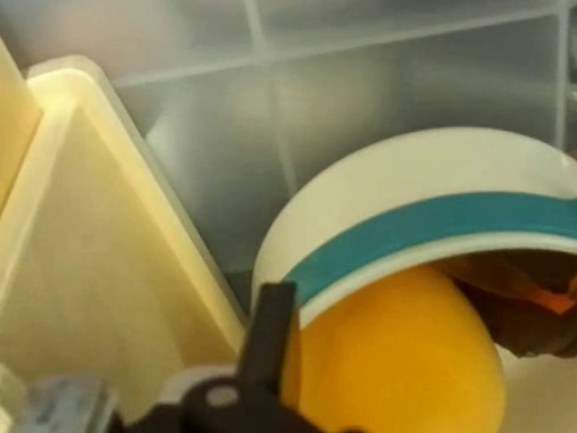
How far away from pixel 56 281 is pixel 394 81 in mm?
109

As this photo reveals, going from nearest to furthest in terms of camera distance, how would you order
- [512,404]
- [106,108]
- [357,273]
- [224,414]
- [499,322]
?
[224,414] → [357,273] → [106,108] → [499,322] → [512,404]

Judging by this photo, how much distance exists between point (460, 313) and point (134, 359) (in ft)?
0.297

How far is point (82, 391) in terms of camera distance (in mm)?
115

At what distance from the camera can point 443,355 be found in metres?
0.227

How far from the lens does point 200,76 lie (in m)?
0.235

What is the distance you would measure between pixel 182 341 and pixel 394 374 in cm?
6.0

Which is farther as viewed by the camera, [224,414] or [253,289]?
[253,289]

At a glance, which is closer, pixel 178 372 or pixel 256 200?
pixel 178 372

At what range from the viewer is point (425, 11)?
0.737 feet

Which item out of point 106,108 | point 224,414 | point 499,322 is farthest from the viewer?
point 499,322

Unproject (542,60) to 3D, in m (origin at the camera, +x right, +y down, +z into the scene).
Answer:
(0.073, -0.045, 0.234)

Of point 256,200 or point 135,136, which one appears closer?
point 135,136

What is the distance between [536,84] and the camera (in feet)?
0.783

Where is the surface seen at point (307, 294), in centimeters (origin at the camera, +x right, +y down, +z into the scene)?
(0.5, 2.0, 20.9)

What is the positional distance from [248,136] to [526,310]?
0.098 metres

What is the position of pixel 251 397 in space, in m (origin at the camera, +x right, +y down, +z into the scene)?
(-0.005, 0.025, 0.116)

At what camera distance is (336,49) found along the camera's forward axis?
23.0cm

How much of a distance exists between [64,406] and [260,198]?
0.152 meters

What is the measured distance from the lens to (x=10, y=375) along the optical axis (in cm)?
14.5

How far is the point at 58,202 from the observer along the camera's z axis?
0.641ft

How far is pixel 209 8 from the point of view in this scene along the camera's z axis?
0.729 ft
